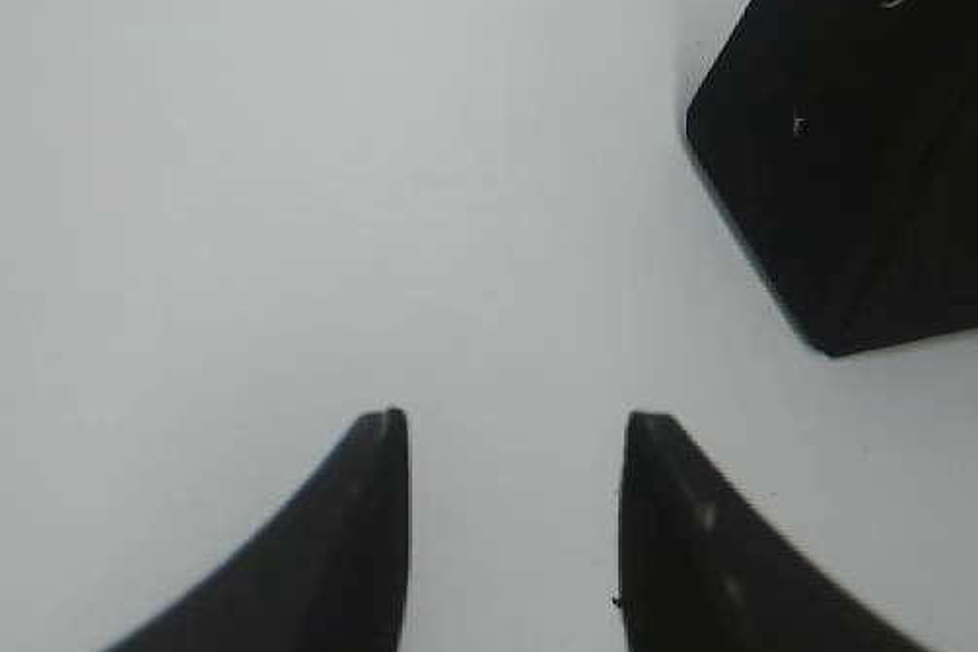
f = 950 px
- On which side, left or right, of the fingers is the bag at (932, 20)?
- Right, no doubt.
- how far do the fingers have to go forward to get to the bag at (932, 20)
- That'd be 8.7 inches.
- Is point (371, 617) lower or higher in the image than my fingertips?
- In the image, point (371, 617) appears lower than the fingertips.
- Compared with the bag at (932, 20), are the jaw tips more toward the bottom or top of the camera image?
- The jaw tips are closer to the bottom edge than the bag at (932, 20).
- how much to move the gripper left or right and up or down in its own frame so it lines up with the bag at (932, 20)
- It's 5.4 inches to the right and 1.1 inches up in the gripper's frame.
